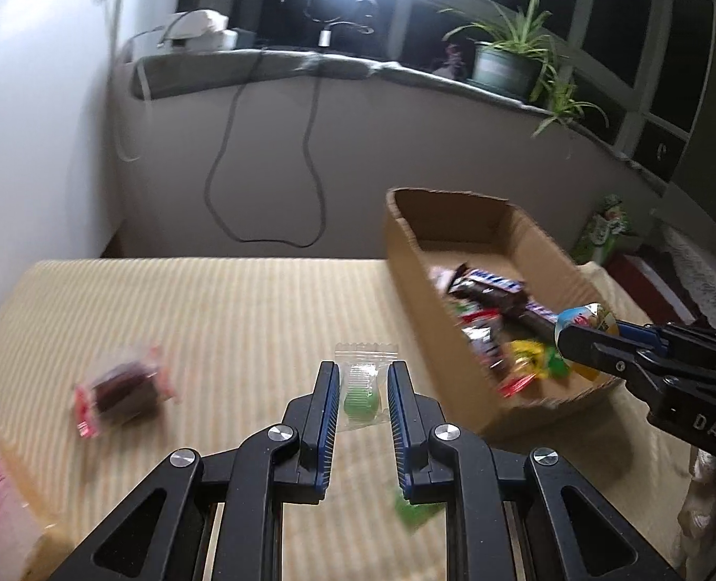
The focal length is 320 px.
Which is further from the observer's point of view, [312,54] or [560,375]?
[312,54]

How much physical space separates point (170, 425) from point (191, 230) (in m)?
0.49

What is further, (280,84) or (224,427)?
(280,84)

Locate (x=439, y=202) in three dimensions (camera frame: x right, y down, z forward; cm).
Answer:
(9.3, -10.0, 35.2)

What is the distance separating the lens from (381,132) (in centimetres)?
53.2

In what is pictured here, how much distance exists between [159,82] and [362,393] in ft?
1.89

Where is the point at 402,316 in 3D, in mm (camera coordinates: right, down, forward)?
(39, 22, 279)

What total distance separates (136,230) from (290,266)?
18.59 inches

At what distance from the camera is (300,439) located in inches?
3.09

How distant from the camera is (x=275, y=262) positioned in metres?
0.31

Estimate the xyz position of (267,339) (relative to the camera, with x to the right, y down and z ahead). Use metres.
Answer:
(-0.068, 0.037, 0.235)

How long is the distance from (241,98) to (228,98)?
24 mm

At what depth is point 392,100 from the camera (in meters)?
0.49

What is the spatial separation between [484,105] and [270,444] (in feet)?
2.15

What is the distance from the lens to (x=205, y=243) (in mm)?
592

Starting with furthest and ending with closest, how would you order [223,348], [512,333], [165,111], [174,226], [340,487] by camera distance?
[174,226], [165,111], [512,333], [223,348], [340,487]

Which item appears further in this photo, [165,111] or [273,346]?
[165,111]

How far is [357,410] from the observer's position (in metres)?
0.11

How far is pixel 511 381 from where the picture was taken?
7.99 inches

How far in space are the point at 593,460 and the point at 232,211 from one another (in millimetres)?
638

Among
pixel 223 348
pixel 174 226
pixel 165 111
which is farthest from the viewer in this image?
pixel 174 226

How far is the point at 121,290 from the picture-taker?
23.6cm

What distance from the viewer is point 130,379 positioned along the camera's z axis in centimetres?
15.6
